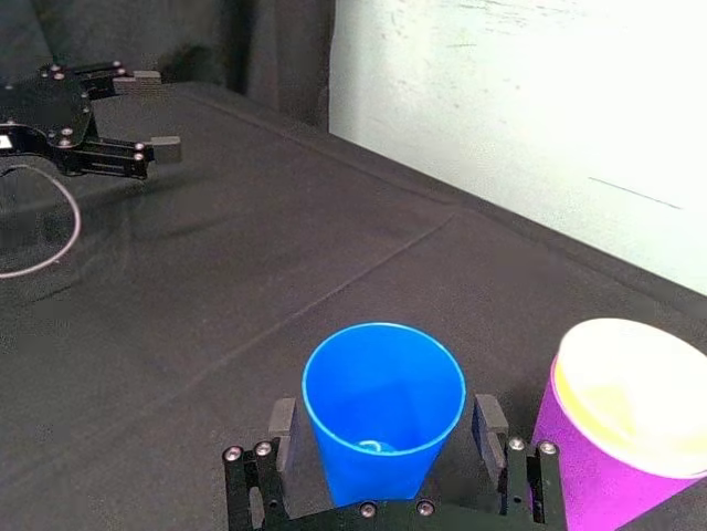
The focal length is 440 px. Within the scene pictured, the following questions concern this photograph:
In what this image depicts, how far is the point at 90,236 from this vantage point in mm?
380

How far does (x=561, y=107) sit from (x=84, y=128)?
586mm

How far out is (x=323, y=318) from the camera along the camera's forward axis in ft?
1.024

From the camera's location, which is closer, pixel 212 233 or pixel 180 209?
pixel 212 233

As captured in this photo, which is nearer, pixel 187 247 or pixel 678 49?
pixel 187 247

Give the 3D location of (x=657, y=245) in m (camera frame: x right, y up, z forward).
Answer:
(0.409, 0.037, 0.587)

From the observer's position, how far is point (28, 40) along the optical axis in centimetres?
62.1

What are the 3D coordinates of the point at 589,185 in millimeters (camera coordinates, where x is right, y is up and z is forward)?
(333, 126, 623)

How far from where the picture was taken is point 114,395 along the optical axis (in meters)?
0.254

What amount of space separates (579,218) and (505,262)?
1.176ft

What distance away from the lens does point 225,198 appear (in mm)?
441

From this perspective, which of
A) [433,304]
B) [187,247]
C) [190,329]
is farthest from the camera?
[187,247]

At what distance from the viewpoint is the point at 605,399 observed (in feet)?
0.515

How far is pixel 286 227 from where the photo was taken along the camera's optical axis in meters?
0.402

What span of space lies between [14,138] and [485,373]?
33.4 centimetres

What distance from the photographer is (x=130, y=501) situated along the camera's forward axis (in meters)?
0.208

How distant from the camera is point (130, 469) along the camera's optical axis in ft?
0.722

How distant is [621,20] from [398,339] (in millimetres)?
552

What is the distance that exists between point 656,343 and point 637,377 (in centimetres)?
2.2

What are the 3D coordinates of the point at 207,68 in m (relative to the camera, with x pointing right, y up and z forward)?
(-0.259, 0.351, 0.742)

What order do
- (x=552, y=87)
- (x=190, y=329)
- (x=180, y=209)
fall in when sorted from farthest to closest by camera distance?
(x=552, y=87), (x=180, y=209), (x=190, y=329)

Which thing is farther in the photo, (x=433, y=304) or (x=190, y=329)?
(x=433, y=304)

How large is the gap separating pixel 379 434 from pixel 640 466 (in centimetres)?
12.0
